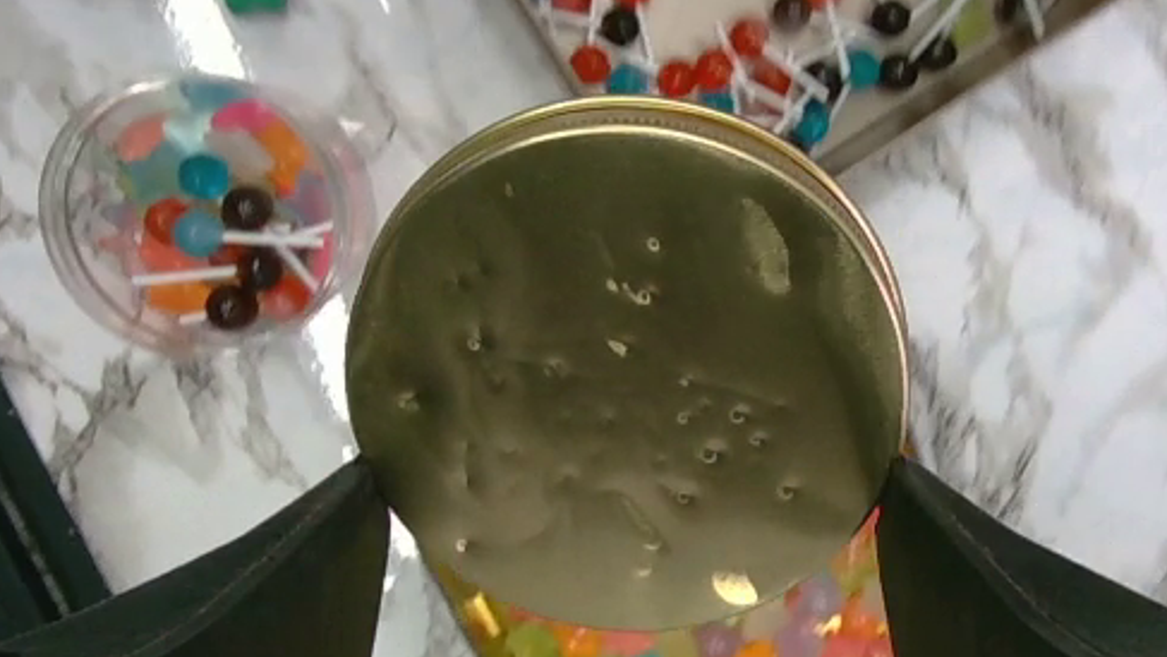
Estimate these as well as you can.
[request] I need the width of the gold lid at (629, 382).
[reply] Approx. 8.0 centimeters
